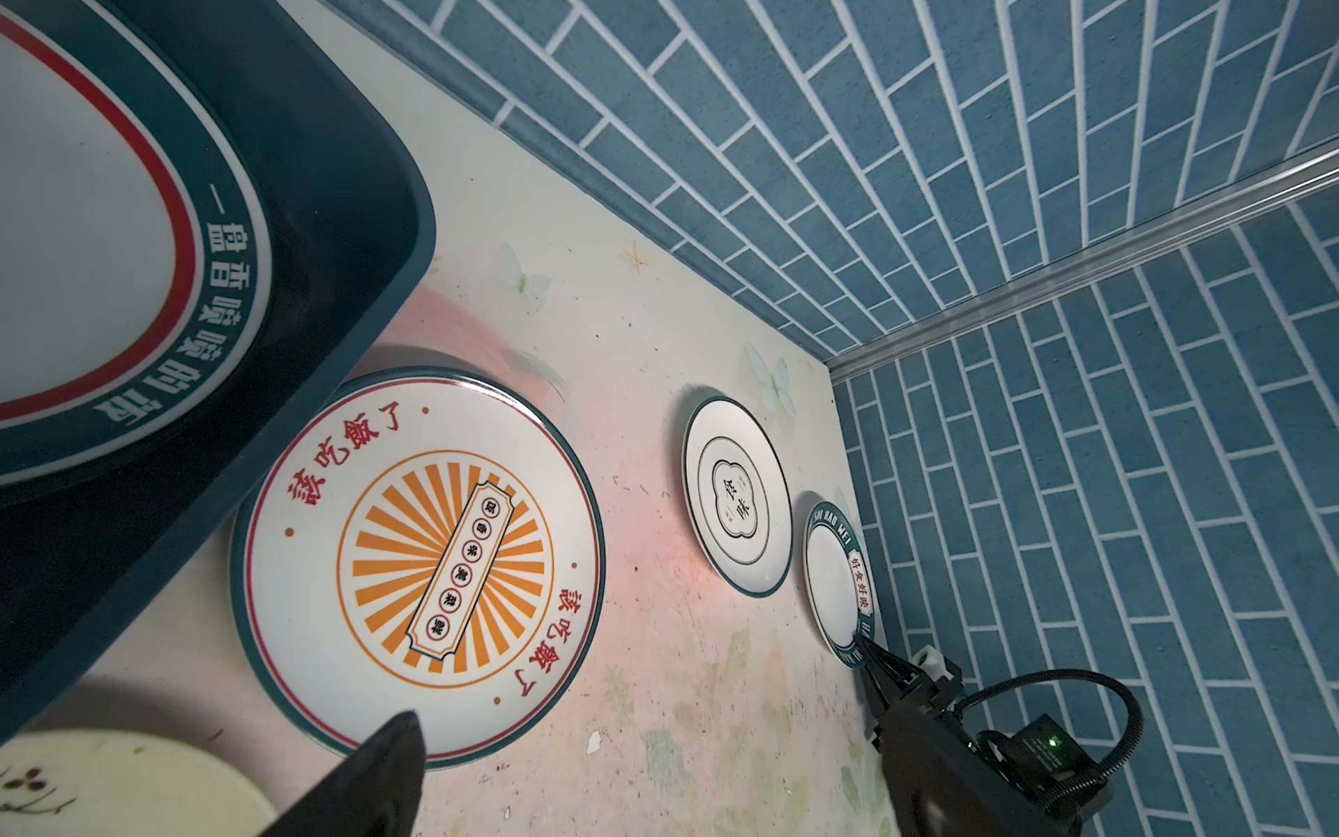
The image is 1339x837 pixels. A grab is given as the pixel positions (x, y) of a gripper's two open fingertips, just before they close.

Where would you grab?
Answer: [[725, 601], [732, 533]]

